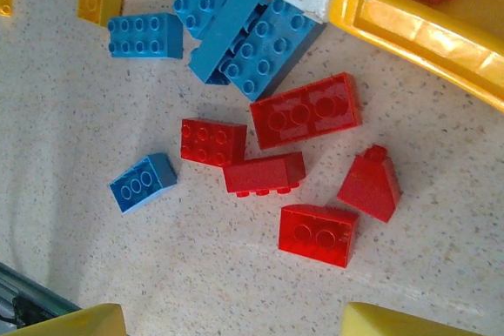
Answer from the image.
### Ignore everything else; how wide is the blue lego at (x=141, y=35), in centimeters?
Something like 3 cm.

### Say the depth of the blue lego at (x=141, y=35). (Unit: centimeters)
Around 27 cm.

